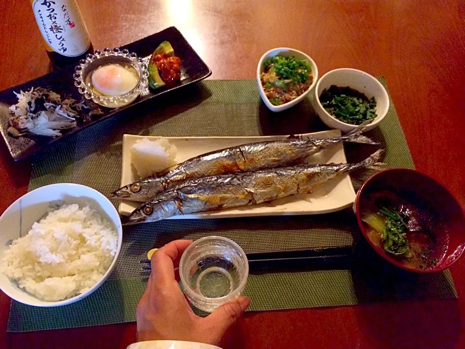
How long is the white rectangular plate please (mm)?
Looks like 259 mm.
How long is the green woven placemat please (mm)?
Looks like 467 mm.
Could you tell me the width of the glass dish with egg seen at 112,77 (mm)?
About 91 mm.
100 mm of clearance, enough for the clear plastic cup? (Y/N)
Y
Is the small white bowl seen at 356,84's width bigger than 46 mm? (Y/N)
Y
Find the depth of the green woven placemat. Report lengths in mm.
Depth: 473 mm.
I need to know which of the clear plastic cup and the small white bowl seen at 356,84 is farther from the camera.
The small white bowl sits farther back.
